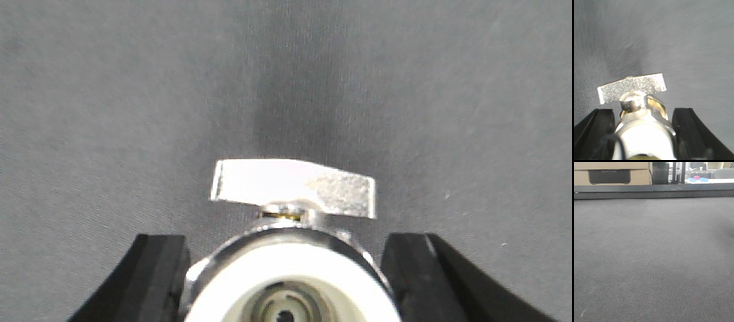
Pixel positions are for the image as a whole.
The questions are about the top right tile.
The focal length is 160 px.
From the camera's viewpoint, the farther of the silvery valve at <644, 133> and the spot at <683, 35> is the spot at <683, 35>.
Measured from the camera, the flat speckled handle at <633, 87> is 108 millimetres away.
From the viewpoint of this photo, the spot at <640, 147> is 88 millimetres away.
In the real scene, the spot at <671, 55> and the flat speckled handle at <633, 87> are separated by 105 millimetres, point to point.
The camera sees the belt at <698, 50> at a depth of 204 millimetres.
Comparing the spot at <671, 55> with the spot at <597, 117>, the object at greater depth is the spot at <671, 55>.
Relative to the camera, the spot at <615, 85> sits at a depth of 110 millimetres.
The spot at <683, 113> lies at roughly 101 millimetres from the camera.
